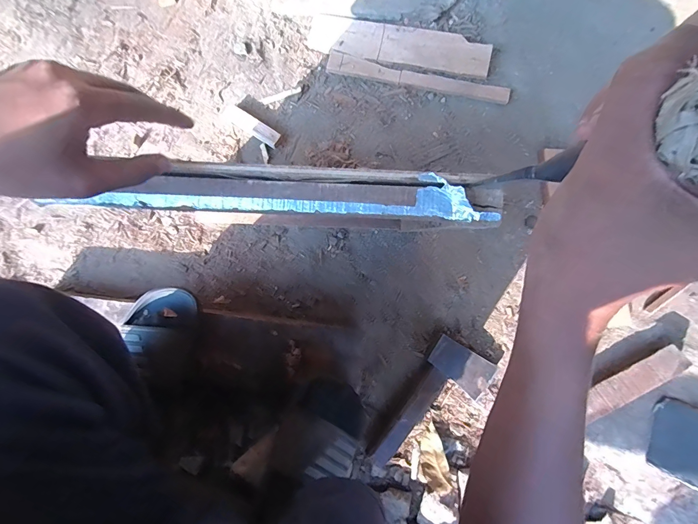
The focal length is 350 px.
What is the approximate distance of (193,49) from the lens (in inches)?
29.48

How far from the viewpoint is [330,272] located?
64.8cm

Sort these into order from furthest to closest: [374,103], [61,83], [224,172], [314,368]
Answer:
[374,103]
[314,368]
[224,172]
[61,83]

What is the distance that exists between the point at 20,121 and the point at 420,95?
65.2 cm

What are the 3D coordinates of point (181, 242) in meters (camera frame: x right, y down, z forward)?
(-0.310, -0.036, 0.650)

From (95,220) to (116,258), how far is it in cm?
8.7

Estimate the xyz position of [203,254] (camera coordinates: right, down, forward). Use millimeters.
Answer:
(-267, -14, 646)

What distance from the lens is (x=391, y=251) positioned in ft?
2.10

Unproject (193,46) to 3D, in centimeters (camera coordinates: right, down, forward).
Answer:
(-33.2, -46.0, 75.0)

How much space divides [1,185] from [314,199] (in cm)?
19.8

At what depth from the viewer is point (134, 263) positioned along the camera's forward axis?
0.64 meters

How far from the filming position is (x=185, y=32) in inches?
29.74

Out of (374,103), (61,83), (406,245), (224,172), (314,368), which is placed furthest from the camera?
(374,103)

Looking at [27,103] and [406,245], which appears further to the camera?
[406,245]

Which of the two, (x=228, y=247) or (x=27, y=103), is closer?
(x=27, y=103)

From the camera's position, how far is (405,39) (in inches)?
27.62

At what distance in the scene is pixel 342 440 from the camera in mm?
476

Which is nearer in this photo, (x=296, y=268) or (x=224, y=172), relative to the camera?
(x=224, y=172)

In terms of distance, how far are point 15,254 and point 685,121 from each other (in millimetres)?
921

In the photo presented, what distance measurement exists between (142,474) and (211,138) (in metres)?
0.60

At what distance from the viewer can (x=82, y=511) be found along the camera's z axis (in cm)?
26.1

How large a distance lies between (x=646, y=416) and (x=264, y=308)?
0.65 m

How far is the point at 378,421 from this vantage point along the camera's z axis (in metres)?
0.56
